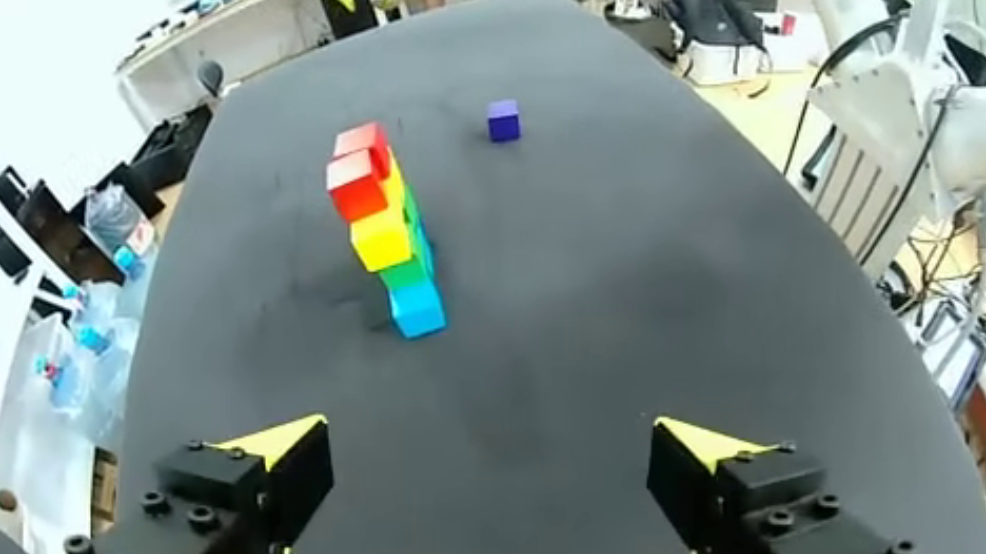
> The purple cube at x=502, y=114 is where the red cube at x=352, y=177 has to end up. Which way does it move, left or right?
A: right B: left
A
> Relative to the purple cube at x=502, y=114, is the yellow cube at x=380, y=236 up or down in the image?
A: up B: down
B
> Does the width of the yellow cube at x=380, y=236 fall short of 20 millimeters?
A: Yes B: No
B
